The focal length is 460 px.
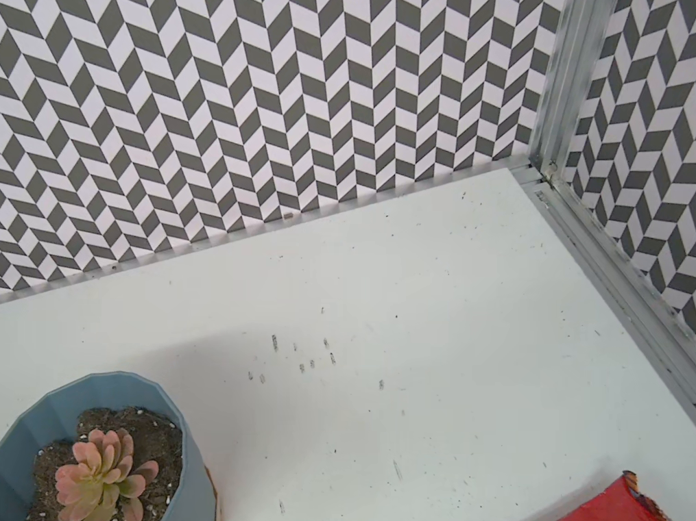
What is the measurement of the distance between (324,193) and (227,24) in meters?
0.210

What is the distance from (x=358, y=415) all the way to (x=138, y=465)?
7.60 inches

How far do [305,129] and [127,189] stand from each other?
8.37 inches

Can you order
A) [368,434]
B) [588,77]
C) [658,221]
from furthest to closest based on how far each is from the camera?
[588,77] → [658,221] → [368,434]

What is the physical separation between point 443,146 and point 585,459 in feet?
1.204

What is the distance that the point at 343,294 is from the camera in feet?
1.592

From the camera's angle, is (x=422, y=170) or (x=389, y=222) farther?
(x=422, y=170)

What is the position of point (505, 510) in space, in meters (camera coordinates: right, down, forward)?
(0.111, 0.170, 0.338)

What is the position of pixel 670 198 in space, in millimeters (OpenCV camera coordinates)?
(285, -47, 493)

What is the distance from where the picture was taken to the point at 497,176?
23.44 inches

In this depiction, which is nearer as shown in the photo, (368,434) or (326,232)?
(368,434)

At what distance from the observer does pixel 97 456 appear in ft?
0.789

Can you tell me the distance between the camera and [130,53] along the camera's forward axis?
0.434m

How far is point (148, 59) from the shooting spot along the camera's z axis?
0.443 metres

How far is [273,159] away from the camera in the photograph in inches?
21.53

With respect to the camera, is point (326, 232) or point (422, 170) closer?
point (326, 232)

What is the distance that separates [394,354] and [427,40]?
30.5 centimetres

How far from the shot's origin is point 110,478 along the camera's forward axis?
0.238 metres

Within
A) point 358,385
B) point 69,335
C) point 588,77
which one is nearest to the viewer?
point 358,385

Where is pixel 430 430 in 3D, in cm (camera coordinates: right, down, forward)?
(6.6, 13.1, 38.1)

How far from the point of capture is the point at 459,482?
1.154ft

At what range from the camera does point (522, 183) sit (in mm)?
608

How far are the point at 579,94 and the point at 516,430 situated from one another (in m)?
0.370
